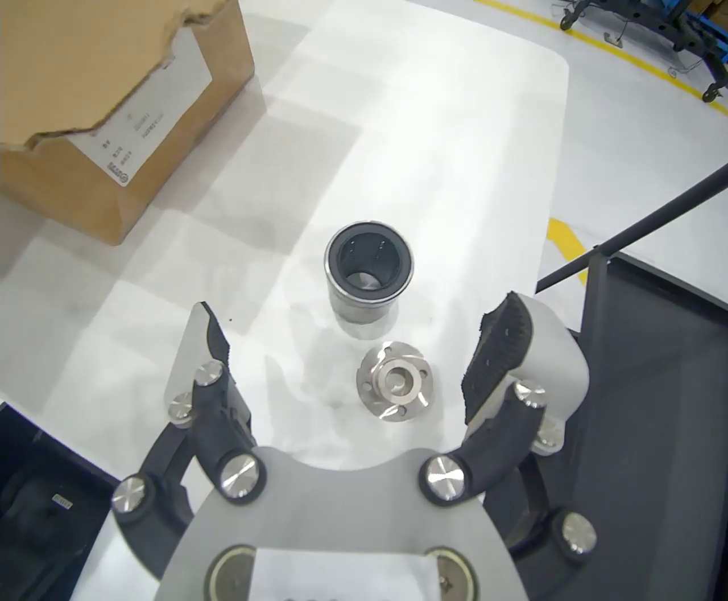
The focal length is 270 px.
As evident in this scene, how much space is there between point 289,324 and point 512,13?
7.516 feet

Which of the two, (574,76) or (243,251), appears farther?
(574,76)

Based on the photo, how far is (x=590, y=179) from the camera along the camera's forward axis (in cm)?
105.6

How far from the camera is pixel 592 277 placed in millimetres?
454

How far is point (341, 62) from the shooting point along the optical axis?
0.30 meters

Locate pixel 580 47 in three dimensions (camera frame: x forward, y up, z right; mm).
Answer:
(1347, 1404, 1307)

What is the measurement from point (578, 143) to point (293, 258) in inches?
60.03

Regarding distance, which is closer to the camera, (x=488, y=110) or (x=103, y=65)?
(x=103, y=65)

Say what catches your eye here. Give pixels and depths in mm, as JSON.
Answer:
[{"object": "small metal flange", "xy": [392, 381], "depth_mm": 190}, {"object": "upright metal sleeve", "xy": [368, 278], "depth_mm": 222}]

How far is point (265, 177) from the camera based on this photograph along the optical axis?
25.3 centimetres

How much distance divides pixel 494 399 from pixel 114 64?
0.16 m

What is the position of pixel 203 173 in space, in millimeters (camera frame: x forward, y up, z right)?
(253, 114, -140)

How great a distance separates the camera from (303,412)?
0.20 m

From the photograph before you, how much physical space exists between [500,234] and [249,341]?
0.771 feet

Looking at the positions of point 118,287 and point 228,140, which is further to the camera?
point 228,140

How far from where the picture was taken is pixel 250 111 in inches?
10.81

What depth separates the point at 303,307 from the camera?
22.0 centimetres

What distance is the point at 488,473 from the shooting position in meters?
0.06
